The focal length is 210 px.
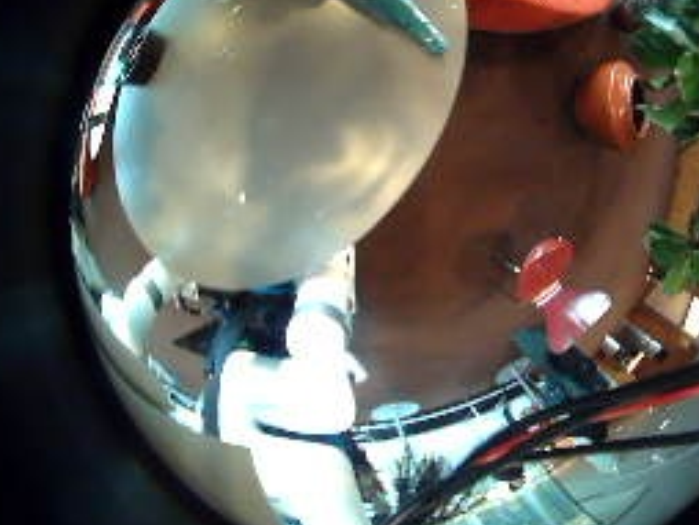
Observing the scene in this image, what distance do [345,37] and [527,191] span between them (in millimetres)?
1436

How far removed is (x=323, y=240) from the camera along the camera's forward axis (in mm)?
380

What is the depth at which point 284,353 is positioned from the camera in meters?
0.493

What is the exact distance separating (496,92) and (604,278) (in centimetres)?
303.0

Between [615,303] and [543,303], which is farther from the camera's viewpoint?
[615,303]

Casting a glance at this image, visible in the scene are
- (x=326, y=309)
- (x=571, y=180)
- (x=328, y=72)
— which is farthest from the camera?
(x=571, y=180)

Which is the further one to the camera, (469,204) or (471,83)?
(469,204)

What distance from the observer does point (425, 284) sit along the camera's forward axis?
4.587 ft

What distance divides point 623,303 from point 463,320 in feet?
15.254

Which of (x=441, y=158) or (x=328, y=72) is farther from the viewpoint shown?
(x=441, y=158)

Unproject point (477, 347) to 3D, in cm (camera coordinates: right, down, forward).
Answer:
(120.4, 96.3, 184.1)

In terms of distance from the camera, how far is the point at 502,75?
0.621 m

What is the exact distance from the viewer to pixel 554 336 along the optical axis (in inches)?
29.22

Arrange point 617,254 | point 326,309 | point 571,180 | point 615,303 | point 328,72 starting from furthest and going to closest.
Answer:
point 615,303 → point 617,254 → point 571,180 → point 326,309 → point 328,72

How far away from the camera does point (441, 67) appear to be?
0.211 m

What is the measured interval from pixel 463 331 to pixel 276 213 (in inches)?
73.34

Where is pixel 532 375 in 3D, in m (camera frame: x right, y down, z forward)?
(2.601, 2.090, 2.330)

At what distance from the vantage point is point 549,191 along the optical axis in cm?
93.9

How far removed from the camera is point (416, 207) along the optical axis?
1113 mm

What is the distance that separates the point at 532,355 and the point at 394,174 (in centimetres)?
240.0

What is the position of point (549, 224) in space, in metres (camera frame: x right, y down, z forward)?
(1.520, -0.228, 1.078)

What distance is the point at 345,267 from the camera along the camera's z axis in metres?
0.481

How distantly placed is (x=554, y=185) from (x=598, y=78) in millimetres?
869
